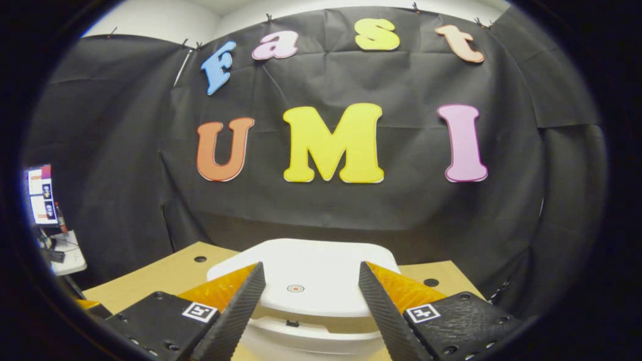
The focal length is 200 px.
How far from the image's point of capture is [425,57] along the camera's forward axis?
1.726 ft

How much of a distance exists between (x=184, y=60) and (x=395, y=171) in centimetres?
144.8

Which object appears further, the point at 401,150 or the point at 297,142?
the point at 297,142

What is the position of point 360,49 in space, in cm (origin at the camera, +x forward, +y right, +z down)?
(60.4, 16.6, -59.8)

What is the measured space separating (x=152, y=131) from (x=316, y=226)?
1019 mm

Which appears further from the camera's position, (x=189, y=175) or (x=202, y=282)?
(x=189, y=175)

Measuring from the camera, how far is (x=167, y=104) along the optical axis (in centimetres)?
77.7

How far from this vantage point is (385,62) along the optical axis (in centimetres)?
58.3

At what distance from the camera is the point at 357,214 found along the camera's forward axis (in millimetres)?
630

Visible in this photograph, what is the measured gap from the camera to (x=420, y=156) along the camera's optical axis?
562mm

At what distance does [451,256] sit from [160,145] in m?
1.482

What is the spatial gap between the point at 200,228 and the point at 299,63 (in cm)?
97.3

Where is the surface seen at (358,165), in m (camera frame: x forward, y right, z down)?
(0.623, 0.123, -0.054)

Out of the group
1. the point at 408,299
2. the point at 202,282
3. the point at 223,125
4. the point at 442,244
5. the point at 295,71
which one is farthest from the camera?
the point at 223,125

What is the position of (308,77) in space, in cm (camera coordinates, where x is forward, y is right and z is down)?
(65.6, -4.6, -45.4)

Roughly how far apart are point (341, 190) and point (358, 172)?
88 mm

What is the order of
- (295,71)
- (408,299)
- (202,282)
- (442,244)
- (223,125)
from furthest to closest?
(223,125) > (295,71) > (442,244) > (202,282) > (408,299)

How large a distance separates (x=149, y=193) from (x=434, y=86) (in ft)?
4.560

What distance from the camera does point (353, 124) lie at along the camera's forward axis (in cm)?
61.9

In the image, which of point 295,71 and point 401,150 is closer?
point 401,150

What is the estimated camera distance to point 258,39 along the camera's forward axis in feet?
2.344

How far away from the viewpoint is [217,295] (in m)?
0.084

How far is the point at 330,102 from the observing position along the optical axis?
0.635 metres
